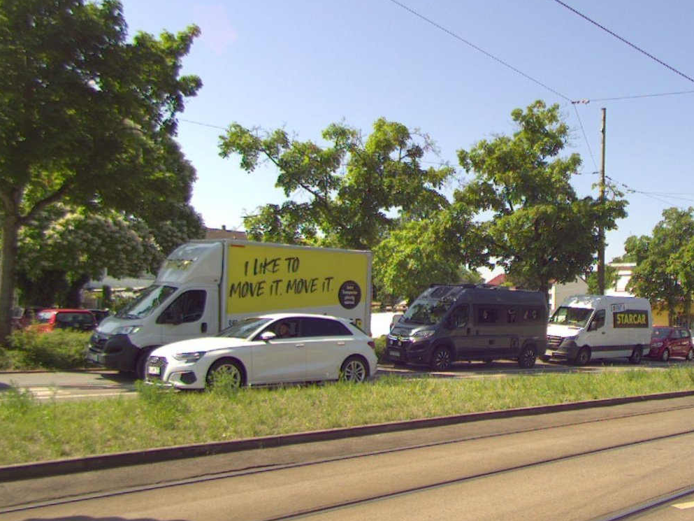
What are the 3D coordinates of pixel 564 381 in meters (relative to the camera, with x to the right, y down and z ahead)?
(4.11, 2.18, 12.48)

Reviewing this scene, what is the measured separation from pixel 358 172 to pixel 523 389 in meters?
10.1

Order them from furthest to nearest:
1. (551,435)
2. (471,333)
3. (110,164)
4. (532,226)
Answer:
(532,226), (471,333), (110,164), (551,435)

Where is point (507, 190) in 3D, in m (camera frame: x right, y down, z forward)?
(6.44, -2.70, 27.26)

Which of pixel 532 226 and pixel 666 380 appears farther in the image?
pixel 532 226

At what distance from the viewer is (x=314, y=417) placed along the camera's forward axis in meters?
8.26

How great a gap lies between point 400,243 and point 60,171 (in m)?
38.7

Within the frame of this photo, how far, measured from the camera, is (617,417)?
958 centimetres

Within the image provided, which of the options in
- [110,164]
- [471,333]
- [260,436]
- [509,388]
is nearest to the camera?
[260,436]

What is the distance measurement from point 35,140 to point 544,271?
18826mm

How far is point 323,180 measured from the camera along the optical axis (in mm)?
21634

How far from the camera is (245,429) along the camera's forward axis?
766 centimetres

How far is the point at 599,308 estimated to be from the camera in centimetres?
2486

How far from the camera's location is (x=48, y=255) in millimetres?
34620

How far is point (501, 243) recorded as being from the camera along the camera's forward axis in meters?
28.6

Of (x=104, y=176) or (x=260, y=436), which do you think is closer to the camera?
(x=260, y=436)

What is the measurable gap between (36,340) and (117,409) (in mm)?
9928

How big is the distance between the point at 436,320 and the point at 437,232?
847cm

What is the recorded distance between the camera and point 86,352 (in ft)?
51.3

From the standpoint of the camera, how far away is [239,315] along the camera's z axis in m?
16.4

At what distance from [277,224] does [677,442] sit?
15875 millimetres

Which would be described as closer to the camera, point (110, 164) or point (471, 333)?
point (110, 164)

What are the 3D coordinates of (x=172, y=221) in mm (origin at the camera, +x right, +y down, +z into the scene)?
(-9613, -2034, 40904)
